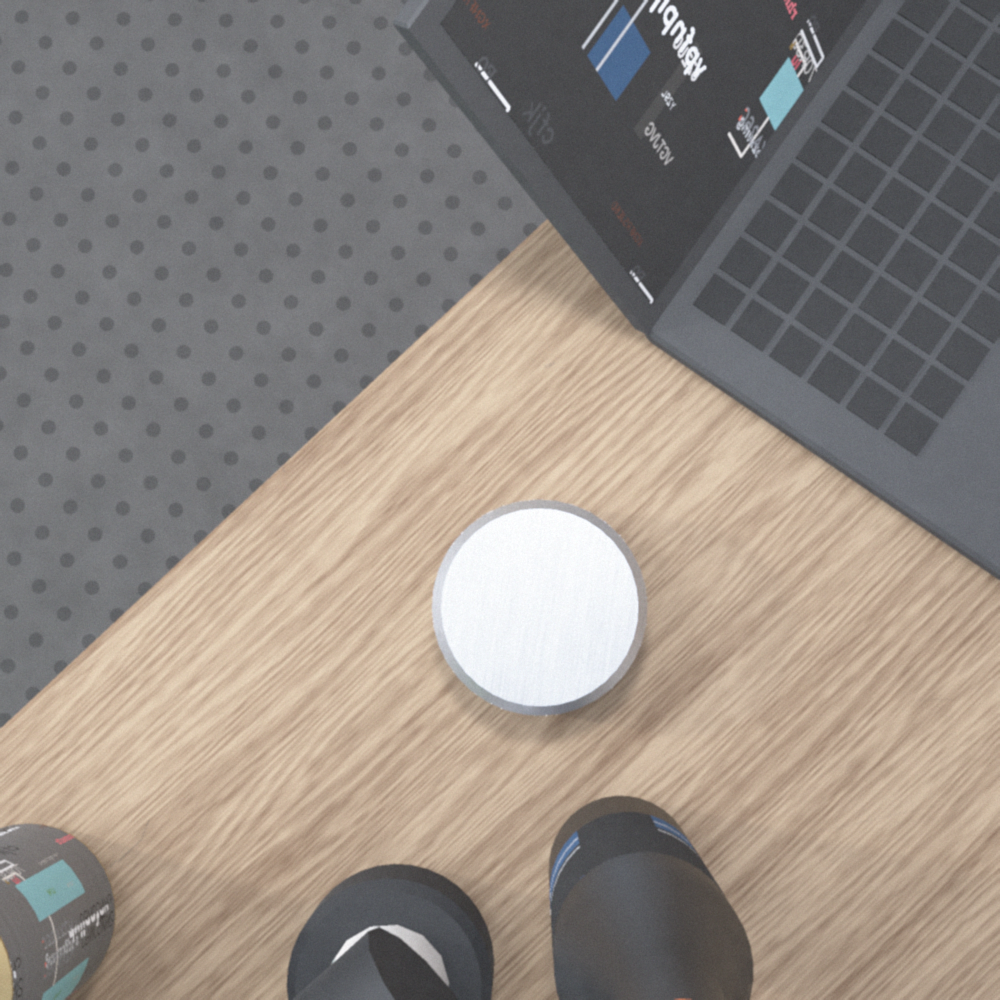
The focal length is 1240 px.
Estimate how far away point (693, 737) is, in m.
0.515
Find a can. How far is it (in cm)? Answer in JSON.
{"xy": [539, 607], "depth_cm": 48.6}
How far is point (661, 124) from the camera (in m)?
0.464
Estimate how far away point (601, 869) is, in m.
0.391
